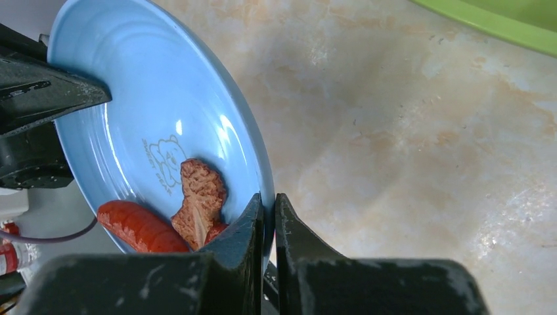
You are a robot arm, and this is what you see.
I want to know the distance between the gripper fingertips and the lime-green plastic tub at pixel column 515, row 24.
0.142 m from the fingertips.

What's the distance between the gripper's fingertips and the blue plate at pixel column 177, row 116?
Something like 0.078 m.

